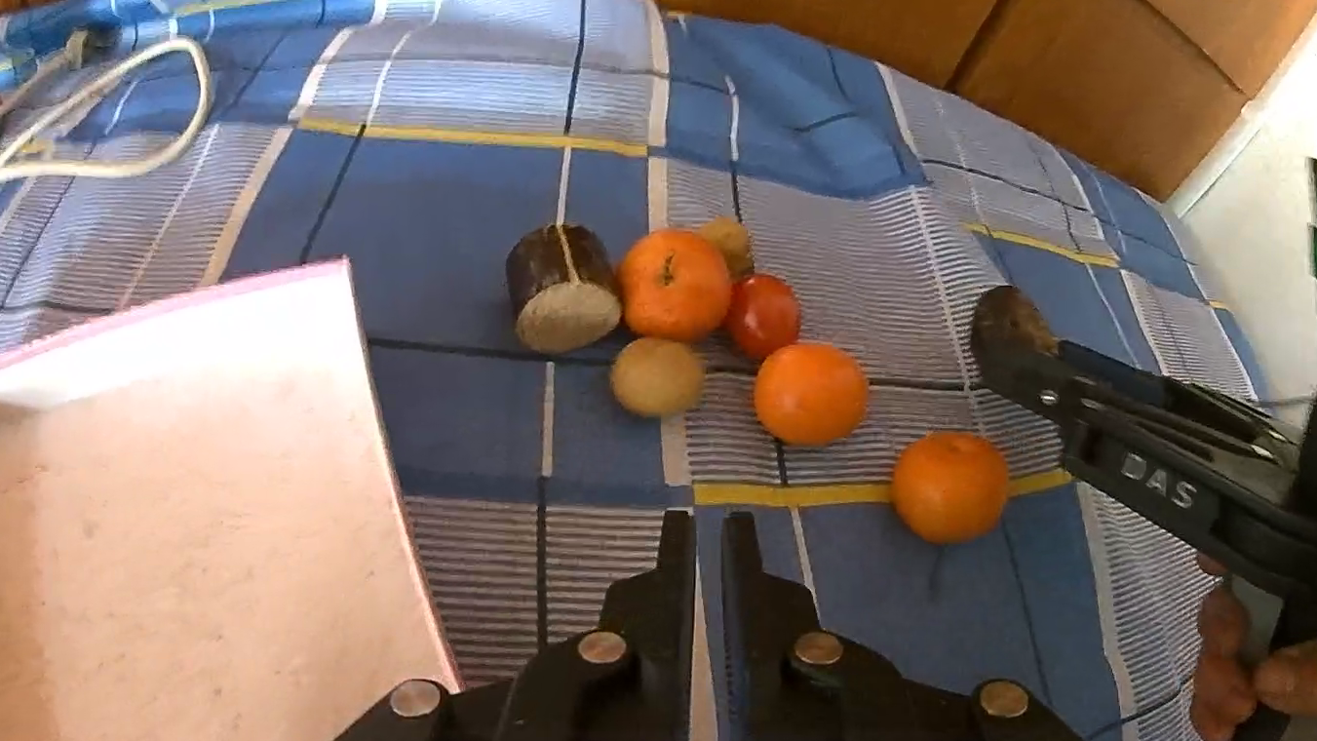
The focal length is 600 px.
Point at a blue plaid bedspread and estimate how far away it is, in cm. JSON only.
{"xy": [475, 178], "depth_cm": 22.1}
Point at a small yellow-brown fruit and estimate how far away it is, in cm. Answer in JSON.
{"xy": [657, 376], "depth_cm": 17.9}
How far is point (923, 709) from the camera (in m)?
0.065
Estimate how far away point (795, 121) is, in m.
0.297
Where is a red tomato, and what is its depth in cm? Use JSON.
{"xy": [762, 313], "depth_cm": 19.9}
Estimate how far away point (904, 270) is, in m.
0.264
